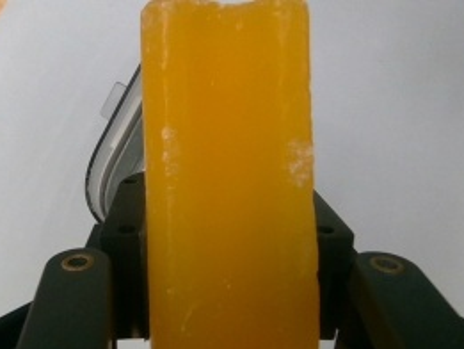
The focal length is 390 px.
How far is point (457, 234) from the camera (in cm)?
22.3
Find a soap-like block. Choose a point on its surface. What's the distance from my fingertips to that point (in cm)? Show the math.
Where the fingertips would meet: at (202, 197), depth ≈ 10.8 cm
Soap-like block: at (230, 219), depth ≈ 7.7 cm
Forward = object depth − fingertip depth = 7.7 − 10.8 = -3.1 cm
Right of the fingertips ≈ 0.4 cm
Down from the fingertips ≈ 0.6 cm
Distance = √(forward² + right² + down²) = √((-3.1)² + 0.4² + 0.6²) = 3.2 cm
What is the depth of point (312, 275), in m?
0.077
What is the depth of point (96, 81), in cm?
27.7
